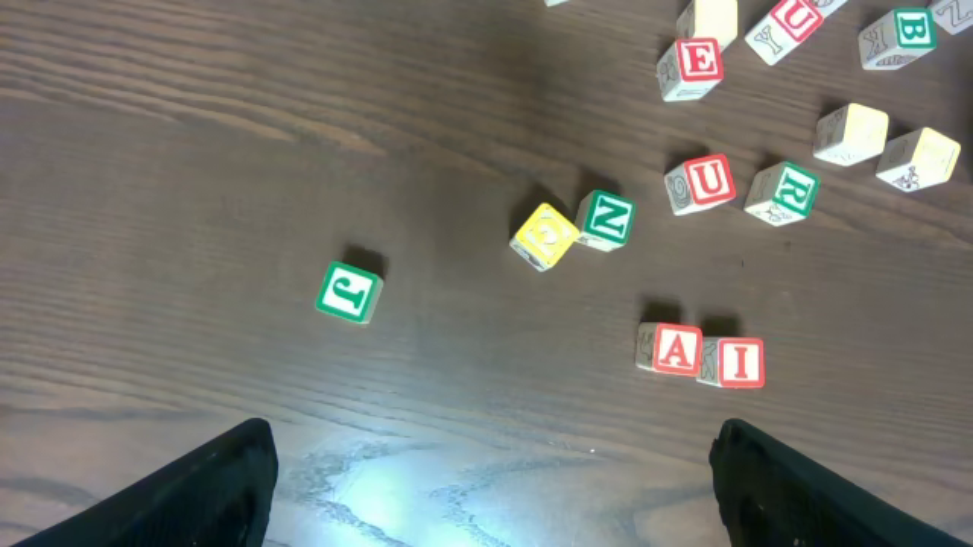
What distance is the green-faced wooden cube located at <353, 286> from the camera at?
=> Its depth is about 29.0 cm.
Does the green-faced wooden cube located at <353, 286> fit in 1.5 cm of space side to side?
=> no
